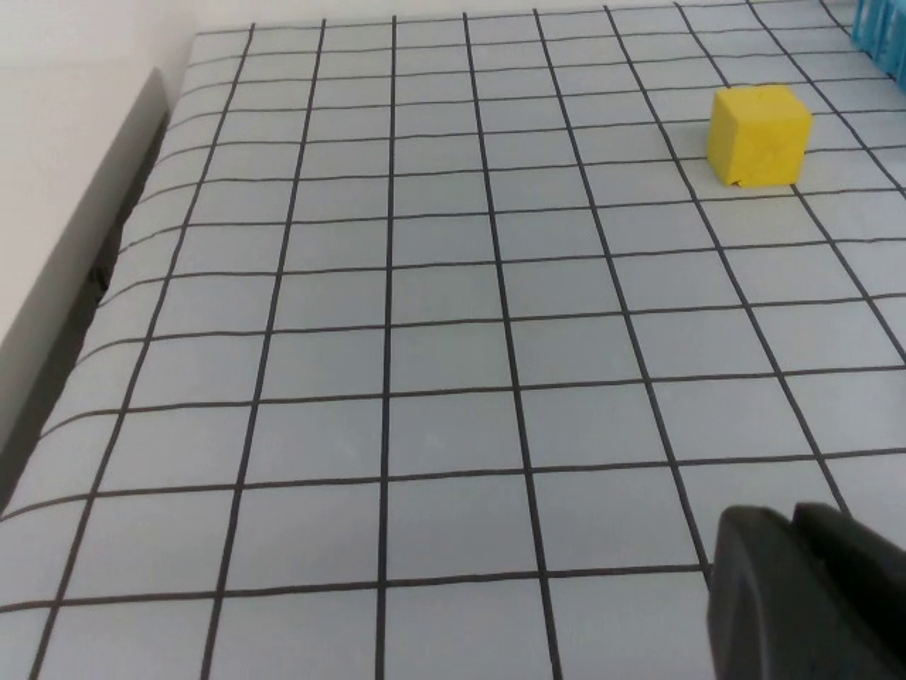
[request] Camera distance of the yellow cube?
A: 43.4 cm
B: 14.7 cm
C: 25.3 cm
[reply] A
[request] how wide the yellow cube is?
A: 20.0 cm
B: 10.1 cm
C: 2.6 cm
D: 5.1 cm
[reply] D
